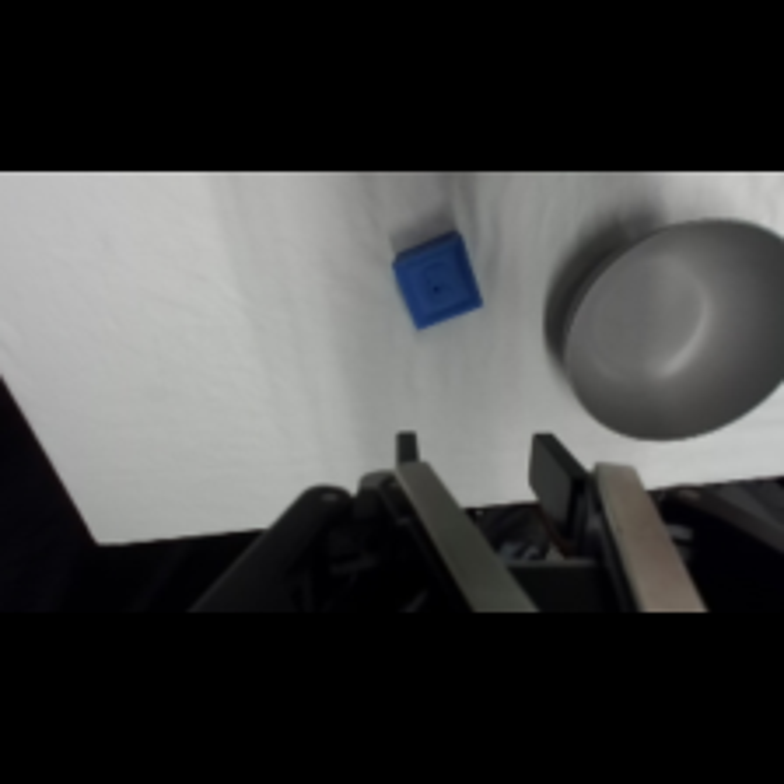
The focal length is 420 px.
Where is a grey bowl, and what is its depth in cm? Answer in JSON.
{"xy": [673, 334], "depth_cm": 37.8}
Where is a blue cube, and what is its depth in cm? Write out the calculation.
Position in the image: (435, 281)
Opposite edges: (422, 241), (450, 317)
Span in the image = sqrt((450 - 422)^2 + (317 - 241)^2) = 81 px
True span ≈ 6.2 cm
Distance = focal length * true span / span in the image = 420 * 6.2 / 81 = 32.1 cm
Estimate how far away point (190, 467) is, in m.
0.466
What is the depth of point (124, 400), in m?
0.435
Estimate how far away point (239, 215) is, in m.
0.357
